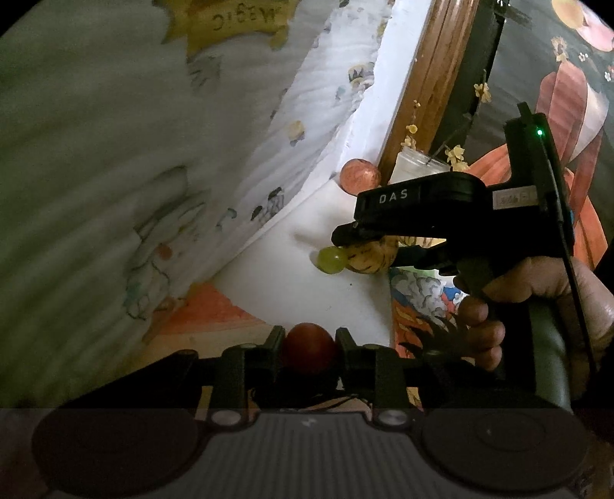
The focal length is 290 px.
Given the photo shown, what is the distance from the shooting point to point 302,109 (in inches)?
6.80

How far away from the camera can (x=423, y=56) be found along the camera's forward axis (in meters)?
0.351

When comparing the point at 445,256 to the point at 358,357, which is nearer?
the point at 358,357

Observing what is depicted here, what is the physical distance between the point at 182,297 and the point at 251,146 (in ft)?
0.258

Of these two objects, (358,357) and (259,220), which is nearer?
(358,357)

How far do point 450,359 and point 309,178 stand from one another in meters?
0.293

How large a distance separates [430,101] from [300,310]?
416mm

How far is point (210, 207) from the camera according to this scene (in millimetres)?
112

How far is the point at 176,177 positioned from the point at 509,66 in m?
0.778

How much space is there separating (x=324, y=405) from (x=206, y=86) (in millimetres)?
153

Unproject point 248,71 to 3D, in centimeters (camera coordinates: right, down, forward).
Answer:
(-2.1, -6.9, 8.2)

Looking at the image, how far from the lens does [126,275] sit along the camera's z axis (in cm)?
7.6

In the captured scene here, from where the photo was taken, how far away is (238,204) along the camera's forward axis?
149 mm

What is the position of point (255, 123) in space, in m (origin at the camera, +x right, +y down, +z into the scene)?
(-0.023, -0.061, 0.110)

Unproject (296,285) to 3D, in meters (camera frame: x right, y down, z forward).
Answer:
(-0.009, 0.015, 0.220)

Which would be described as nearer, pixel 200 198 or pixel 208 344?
pixel 200 198

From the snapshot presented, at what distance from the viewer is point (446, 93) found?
37.3 cm

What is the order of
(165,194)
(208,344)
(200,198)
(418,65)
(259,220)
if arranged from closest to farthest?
(165,194), (200,198), (208,344), (259,220), (418,65)

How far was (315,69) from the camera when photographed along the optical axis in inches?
6.41

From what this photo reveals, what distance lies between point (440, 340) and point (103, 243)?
23.3 cm

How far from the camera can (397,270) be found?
28.0 centimetres

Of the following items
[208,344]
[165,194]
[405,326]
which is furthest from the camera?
[405,326]

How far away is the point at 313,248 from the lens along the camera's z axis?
0.892 ft
